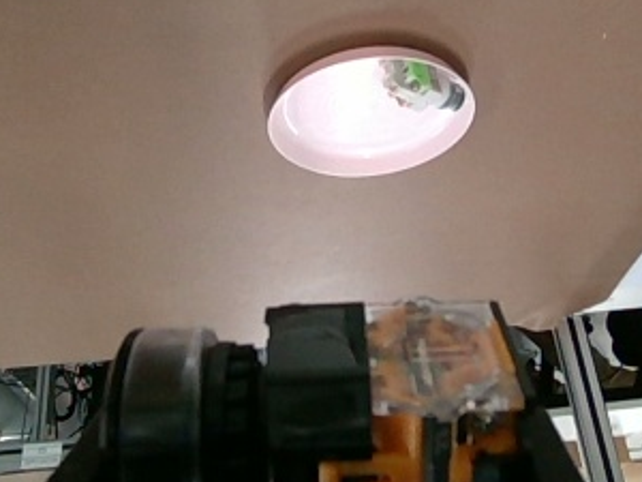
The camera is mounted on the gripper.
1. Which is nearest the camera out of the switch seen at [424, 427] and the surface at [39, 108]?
The switch seen at [424, 427].
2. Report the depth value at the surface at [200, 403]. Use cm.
Roughly 13.2cm.
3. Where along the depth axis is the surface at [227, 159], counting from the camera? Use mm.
Roughly 788mm.
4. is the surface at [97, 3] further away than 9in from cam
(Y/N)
Y.
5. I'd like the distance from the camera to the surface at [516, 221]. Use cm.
Roughly 96.9cm.
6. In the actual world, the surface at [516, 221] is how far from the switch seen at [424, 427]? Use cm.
Roughly 87.0cm.
